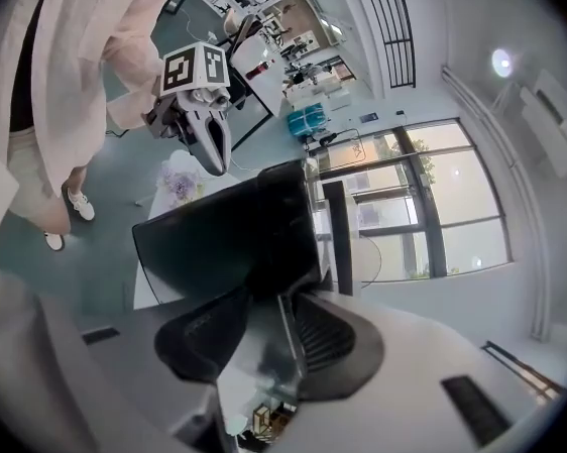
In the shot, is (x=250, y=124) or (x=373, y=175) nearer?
(x=250, y=124)

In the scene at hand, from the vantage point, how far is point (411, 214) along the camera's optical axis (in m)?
2.684

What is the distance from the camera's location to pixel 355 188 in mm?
3402

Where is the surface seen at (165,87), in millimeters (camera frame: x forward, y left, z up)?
(124, 161, 191)

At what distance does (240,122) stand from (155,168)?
4.832 ft

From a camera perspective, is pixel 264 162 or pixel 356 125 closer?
pixel 264 162

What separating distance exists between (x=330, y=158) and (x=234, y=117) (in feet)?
9.427

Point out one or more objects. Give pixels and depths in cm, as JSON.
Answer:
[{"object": "door", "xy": [231, 240], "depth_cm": 9.3}]

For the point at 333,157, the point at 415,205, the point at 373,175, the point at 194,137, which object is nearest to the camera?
the point at 194,137

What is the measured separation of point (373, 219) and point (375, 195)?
0.564 meters

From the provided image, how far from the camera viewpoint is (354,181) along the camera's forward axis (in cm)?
344.1

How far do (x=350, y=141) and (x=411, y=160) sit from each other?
1.621 meters

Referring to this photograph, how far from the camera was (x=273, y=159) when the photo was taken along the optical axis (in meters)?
2.580

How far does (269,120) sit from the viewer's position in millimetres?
2676

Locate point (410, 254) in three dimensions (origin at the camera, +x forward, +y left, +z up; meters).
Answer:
(2.559, -2.497, -0.597)

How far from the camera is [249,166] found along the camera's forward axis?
6.563 ft

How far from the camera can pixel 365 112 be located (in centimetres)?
323.2

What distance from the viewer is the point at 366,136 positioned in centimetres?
340.3
